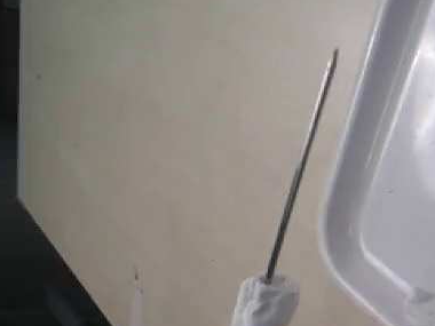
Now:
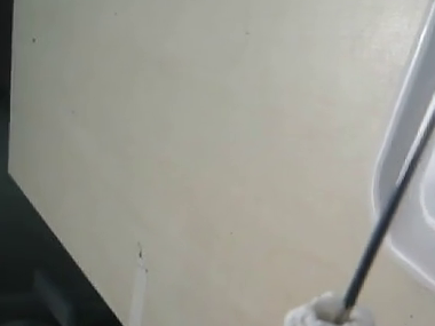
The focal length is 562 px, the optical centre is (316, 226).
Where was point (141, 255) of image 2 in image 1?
[137, 277]
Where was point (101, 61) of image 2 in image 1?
[98, 100]
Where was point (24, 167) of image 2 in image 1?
[32, 192]
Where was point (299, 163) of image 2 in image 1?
[265, 201]
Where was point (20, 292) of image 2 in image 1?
[32, 307]
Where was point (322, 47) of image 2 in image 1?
[280, 103]
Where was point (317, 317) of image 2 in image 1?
moved
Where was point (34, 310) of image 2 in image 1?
[47, 324]
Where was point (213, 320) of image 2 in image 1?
out of view
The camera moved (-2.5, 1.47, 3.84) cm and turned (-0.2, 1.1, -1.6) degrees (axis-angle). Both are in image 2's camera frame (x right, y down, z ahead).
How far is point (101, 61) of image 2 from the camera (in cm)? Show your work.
Same point in image 1: (98, 100)
Lens distortion: small
Corrected for the turn = (98, 100) rotated by (0.2, -1.1, 1.6) degrees = (89, 91)
Shift in y = 91 - 61 = 30 px
Pixels from centre = 91 - 226 = -135 px
Depth = (focal length * move down - pixels from centre * move ahead) / shift = (562 * 1.47 - (-135) * 3.84) / 30 = (826.14 - (-518.4)) / 30 = 1344.54 / 30 = 44.8 cm
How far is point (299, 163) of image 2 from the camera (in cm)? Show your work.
Same point in image 1: (265, 201)
Lens distortion: small
Corrected for the turn = (265, 201) rotated by (0.2, -1.1, 1.6) degrees = (255, 197)
Shift in x = 255 - 299 = -44 px
Pixels from centre = 255 - 316 = -61 px
Depth = (focal length * move right - pixels from centre * move ahead) / shift = (562 * (-2.5) - (-61) * 3.84) / (-44) = (-1405 - (-234.24)) / (-44) = -1170.76 / (-44) = 26.6 cm
